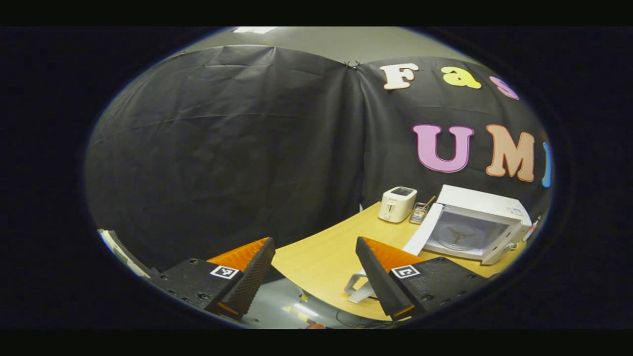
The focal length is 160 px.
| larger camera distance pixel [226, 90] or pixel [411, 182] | Pixel [411, 182] |
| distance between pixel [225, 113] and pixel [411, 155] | 92.9cm |
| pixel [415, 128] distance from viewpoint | 68.3cm |
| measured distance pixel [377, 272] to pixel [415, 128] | 86.9cm |
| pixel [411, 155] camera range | 73.4cm |
